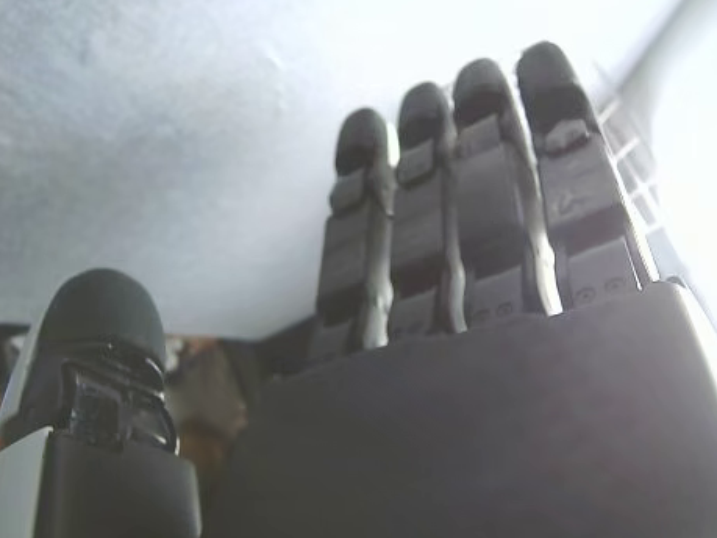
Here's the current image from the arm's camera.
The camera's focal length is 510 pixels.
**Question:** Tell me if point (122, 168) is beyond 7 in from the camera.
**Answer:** yes

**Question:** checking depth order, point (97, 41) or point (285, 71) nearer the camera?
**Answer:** Point (97, 41) is closest.

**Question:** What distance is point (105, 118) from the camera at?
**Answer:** About 9.7 in from the camera.

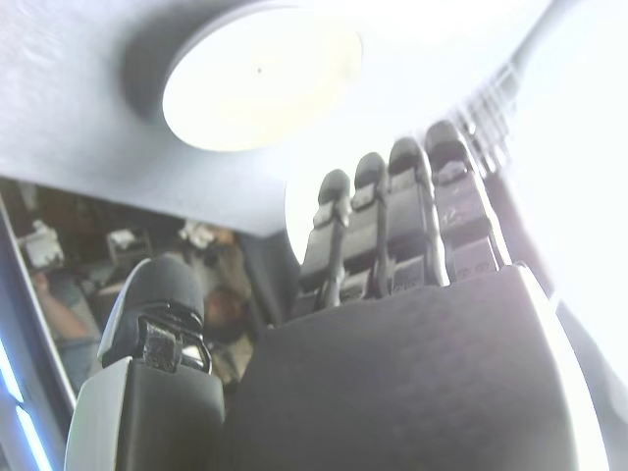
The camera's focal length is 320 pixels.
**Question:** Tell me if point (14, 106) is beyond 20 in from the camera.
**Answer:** no

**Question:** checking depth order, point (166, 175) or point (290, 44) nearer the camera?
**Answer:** Point (290, 44) is closest.

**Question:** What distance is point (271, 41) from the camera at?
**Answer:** About 10.7 in from the camera.

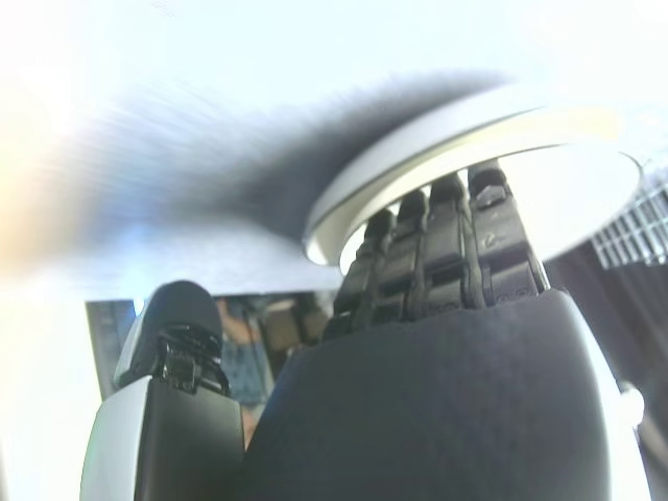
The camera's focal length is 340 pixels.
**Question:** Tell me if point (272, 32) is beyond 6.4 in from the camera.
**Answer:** no

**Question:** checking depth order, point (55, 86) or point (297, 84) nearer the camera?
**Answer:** Point (55, 86) is closest.

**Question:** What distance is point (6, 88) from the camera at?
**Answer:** About 3.0 in from the camera.

